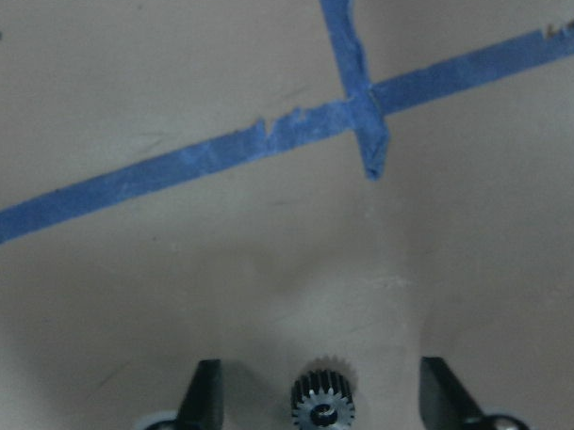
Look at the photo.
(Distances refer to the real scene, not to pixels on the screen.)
1. Measure how far the spot at pixel (353, 409) and the spot at pixel (200, 167) are from each other.
I'd say 0.099 metres.
2. Less than 0.07 metres between the lens and the spot at pixel (200, 167)?
No
3. What's the distance between the spot at pixel (12, 325) and the spot at pixel (120, 244)?
It comes to 0.049 metres.
4. distance from camera to the spot at pixel (32, 334)?
Roughly 0.148 metres from the viewpoint.
5. Is distance camera to the spot at pixel (120, 244) smaller than 0.07 metres?
No
6. Depth estimate for the spot at pixel (239, 262), please.
Estimated at 0.144 metres.
7. How much distance lies between the spot at pixel (32, 334) and the spot at pixel (303, 49), point to point?
roughly 0.130 metres
